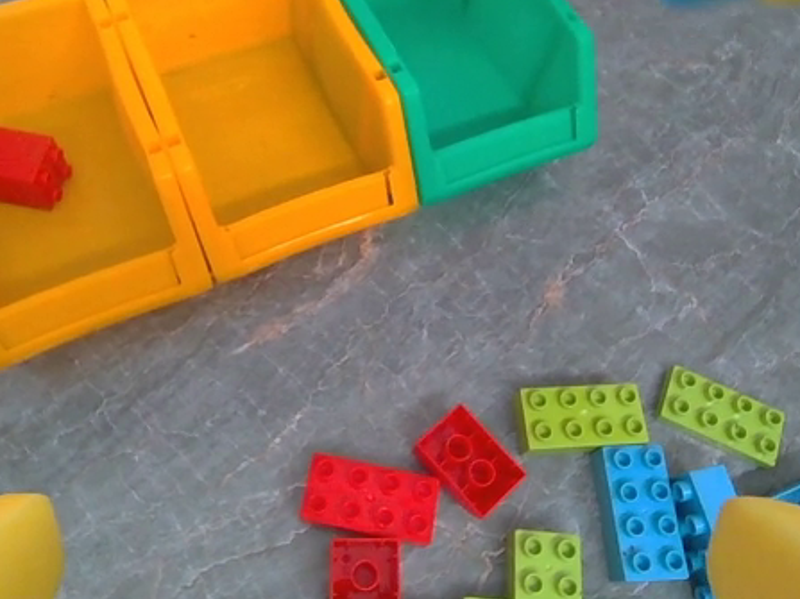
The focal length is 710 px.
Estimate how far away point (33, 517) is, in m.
0.088
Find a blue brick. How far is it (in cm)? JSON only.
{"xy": [639, 521], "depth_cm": 33.7}
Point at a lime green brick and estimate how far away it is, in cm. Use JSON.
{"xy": [698, 404], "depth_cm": 38.0}
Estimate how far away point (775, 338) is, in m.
0.410
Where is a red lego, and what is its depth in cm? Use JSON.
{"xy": [457, 449], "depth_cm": 35.5}
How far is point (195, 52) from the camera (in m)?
0.455
